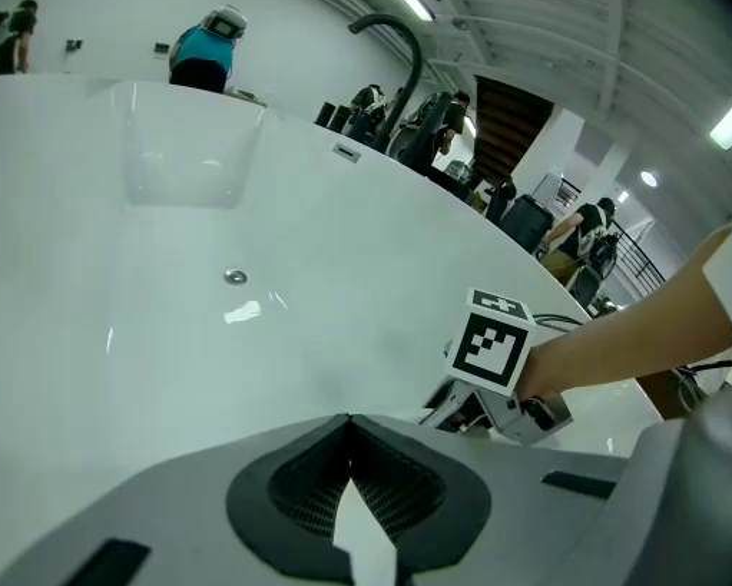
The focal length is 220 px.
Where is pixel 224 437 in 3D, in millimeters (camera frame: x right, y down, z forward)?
(-231, 237, 266)

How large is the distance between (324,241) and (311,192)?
0.165 meters

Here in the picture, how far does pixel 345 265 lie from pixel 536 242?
2.848 m

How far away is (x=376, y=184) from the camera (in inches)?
18.02

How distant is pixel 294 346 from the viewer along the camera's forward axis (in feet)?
1.617

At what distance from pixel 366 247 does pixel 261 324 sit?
0.313 metres

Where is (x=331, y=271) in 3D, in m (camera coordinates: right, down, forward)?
(-0.084, -0.054, 0.525)

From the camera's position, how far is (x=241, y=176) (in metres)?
0.806

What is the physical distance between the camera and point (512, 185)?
172.7 centimetres

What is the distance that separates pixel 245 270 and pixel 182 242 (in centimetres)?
23.0

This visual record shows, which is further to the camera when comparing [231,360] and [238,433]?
[231,360]

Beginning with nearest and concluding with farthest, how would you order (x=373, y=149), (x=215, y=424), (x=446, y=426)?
(x=446, y=426) < (x=215, y=424) < (x=373, y=149)

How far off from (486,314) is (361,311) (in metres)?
0.320

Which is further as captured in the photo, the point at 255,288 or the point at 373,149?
the point at 255,288

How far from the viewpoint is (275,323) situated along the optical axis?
1.700 feet

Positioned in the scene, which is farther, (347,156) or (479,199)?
(479,199)

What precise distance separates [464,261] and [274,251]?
569 millimetres

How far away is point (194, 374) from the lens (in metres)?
0.314

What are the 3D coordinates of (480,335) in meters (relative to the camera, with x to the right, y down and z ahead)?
(0.099, 0.036, 0.173)

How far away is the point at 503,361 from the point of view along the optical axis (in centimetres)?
16.2

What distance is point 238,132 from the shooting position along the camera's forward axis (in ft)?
2.367

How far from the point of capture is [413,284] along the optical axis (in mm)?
407

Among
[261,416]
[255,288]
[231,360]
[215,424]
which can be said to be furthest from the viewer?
[255,288]
